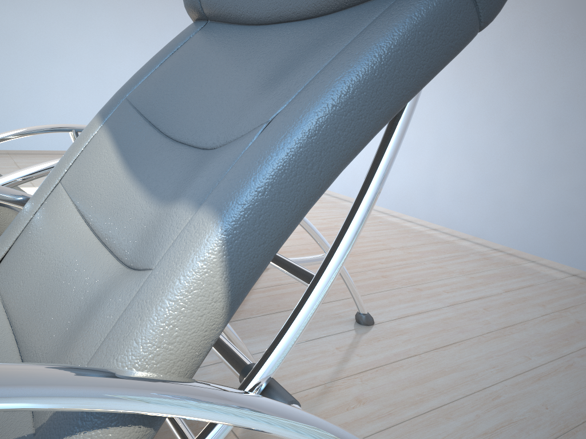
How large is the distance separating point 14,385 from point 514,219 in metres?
3.18

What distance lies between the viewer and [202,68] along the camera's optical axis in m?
0.89

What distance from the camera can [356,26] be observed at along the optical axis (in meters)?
0.61

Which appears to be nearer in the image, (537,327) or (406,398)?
(406,398)

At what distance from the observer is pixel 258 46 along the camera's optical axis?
0.81 metres

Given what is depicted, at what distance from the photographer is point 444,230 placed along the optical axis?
3562mm

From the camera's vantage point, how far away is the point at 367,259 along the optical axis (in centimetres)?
281

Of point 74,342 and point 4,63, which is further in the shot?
point 4,63

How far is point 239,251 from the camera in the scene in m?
0.48

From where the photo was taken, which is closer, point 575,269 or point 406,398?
point 406,398

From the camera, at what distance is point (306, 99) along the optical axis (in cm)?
52

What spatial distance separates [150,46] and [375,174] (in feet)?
19.8

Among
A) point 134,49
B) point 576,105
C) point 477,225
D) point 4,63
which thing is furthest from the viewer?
point 134,49

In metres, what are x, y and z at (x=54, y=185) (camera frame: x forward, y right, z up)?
(0.94, -0.44, 0.06)

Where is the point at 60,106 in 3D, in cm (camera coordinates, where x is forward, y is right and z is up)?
(561, -256, 126)

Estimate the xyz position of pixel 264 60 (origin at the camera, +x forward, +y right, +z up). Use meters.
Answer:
(0.76, -0.04, 0.24)

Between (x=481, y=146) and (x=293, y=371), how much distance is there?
228 centimetres

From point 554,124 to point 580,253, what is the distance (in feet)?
2.42

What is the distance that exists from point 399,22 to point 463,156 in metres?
3.05

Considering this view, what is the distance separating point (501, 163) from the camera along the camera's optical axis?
3164 millimetres

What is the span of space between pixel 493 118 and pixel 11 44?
477 cm

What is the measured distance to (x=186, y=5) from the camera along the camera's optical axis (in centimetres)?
106

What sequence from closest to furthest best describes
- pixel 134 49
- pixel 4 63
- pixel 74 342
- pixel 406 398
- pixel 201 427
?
pixel 74 342 < pixel 201 427 < pixel 406 398 < pixel 4 63 < pixel 134 49
